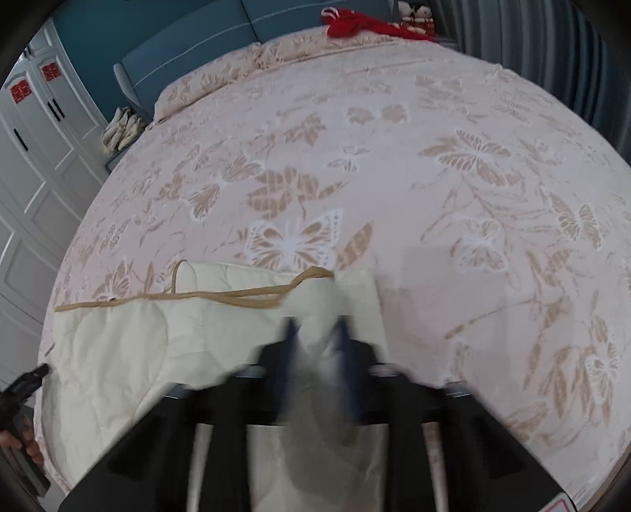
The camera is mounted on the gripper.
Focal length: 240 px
point <485, 171> depth (from camera) - 23.9 centimetres.
farther object (point <348, 224> | point <342, 452>) - Point <348, 224>.
3D distance between point <473, 145> and point <485, 171> - 6.4 centimetres.
depth to point <207, 286> - 22.8 centimetres.
farther of point <451, 282> and point <473, 145> - Point <473, 145>.
